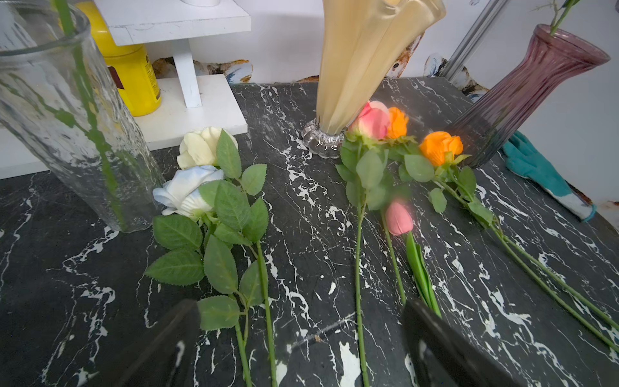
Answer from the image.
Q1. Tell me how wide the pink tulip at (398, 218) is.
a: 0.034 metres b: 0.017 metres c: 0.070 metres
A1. a

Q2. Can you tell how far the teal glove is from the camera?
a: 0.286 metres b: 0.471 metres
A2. b

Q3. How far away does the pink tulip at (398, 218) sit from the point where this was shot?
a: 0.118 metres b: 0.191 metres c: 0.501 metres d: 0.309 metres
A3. d

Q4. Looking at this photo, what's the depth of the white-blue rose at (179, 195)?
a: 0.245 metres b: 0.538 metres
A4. a

